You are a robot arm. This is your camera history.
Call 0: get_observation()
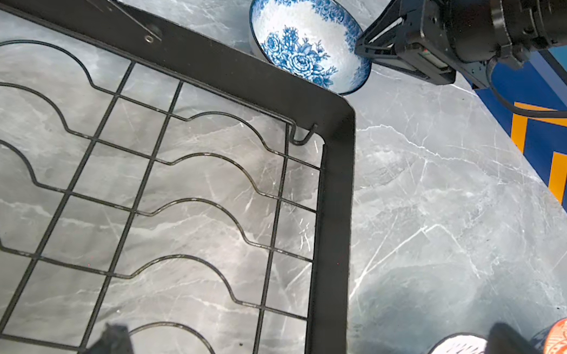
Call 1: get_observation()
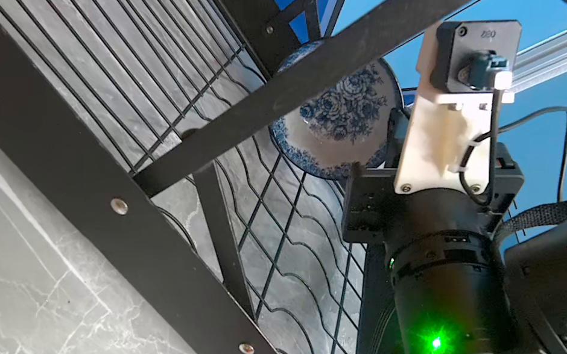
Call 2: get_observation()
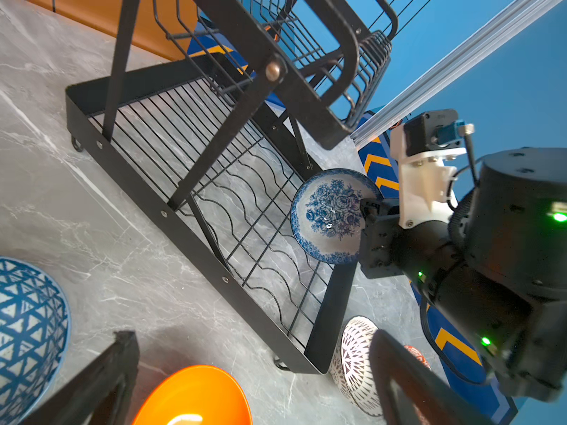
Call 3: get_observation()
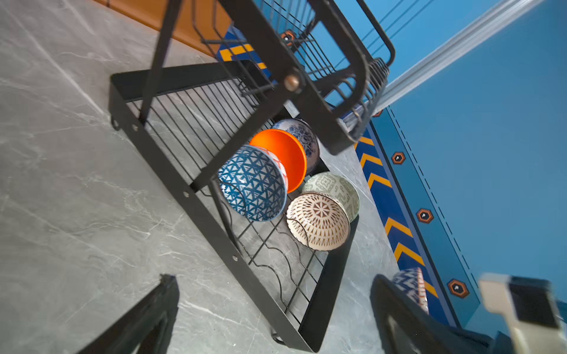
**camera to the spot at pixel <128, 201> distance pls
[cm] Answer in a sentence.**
The distance between the lens and the spot at pixel <128, 201> is 25.3 cm.

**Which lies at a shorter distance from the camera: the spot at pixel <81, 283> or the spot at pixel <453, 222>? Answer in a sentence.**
Of the spot at pixel <453, 222> and the spot at pixel <81, 283>, the one nearer the lens is the spot at pixel <81, 283>.

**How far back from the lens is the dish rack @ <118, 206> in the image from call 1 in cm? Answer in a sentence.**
The distance between the lens and the dish rack @ <118, 206> in the image from call 1 is 17.5 cm.

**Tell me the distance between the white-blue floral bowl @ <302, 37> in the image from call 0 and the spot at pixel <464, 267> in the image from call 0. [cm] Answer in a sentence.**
The straight-line distance between the white-blue floral bowl @ <302, 37> in the image from call 0 and the spot at pixel <464, 267> in the image from call 0 is 26.0 cm.

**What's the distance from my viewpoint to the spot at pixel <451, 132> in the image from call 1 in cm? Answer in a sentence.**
The distance between the lens and the spot at pixel <451, 132> in the image from call 1 is 23.8 cm.

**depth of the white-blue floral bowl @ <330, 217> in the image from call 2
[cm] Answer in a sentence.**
The white-blue floral bowl @ <330, 217> in the image from call 2 is at a depth of 34.1 cm.

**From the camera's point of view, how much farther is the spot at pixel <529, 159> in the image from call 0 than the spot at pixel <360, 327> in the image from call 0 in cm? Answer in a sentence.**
Relative to the camera, the spot at pixel <529, 159> in the image from call 0 is deeper than the spot at pixel <360, 327> in the image from call 0 by 23.0 cm.

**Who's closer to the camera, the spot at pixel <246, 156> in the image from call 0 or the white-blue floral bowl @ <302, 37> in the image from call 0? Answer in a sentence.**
Of the spot at pixel <246, 156> in the image from call 0 and the white-blue floral bowl @ <302, 37> in the image from call 0, nearest the camera position is the spot at pixel <246, 156> in the image from call 0.

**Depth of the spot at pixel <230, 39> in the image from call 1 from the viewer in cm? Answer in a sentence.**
The spot at pixel <230, 39> in the image from call 1 has a depth from the camera of 41.7 cm.

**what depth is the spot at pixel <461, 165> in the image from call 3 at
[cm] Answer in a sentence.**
Measured from the camera, the spot at pixel <461, 165> in the image from call 3 is 58.0 cm away.

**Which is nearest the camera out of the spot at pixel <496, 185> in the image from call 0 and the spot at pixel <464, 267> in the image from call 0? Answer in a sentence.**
In the comparison between the spot at pixel <496, 185> in the image from call 0 and the spot at pixel <464, 267> in the image from call 0, the closer to the camera is the spot at pixel <464, 267> in the image from call 0.

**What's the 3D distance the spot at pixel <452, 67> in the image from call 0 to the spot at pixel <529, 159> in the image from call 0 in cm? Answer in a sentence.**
Measured point to point, the spot at pixel <452, 67> in the image from call 0 and the spot at pixel <529, 159> in the image from call 0 are 36.1 cm apart.

